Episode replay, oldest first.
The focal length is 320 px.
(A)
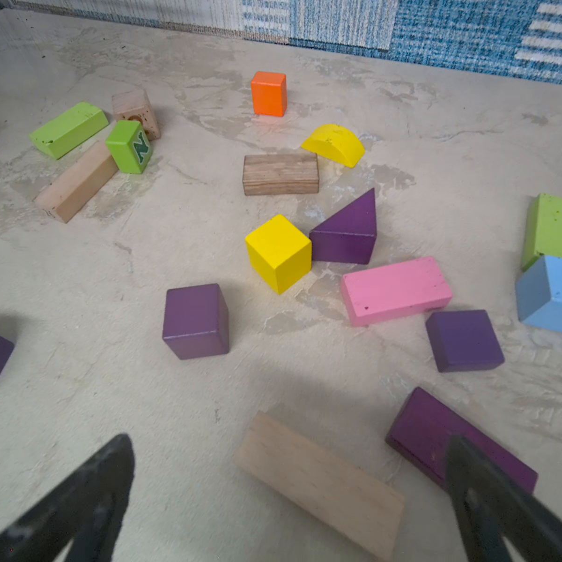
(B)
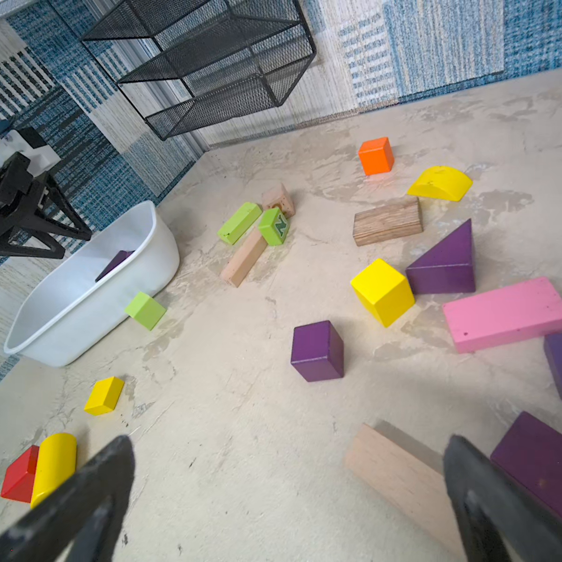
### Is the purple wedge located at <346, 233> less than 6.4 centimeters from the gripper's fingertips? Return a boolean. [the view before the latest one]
False

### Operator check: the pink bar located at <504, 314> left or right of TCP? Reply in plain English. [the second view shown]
The pink bar located at <504, 314> is positioned to the gripper's right.

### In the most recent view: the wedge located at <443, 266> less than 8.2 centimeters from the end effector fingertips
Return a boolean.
False

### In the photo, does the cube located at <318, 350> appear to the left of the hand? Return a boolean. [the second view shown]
False

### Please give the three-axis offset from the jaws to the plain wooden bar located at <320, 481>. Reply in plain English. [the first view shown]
The gripper-frame move from the fingertips to the plain wooden bar located at <320, 481> is 1.3 centimeters right, 5.2 centimeters down and 2.7 centimeters forward.

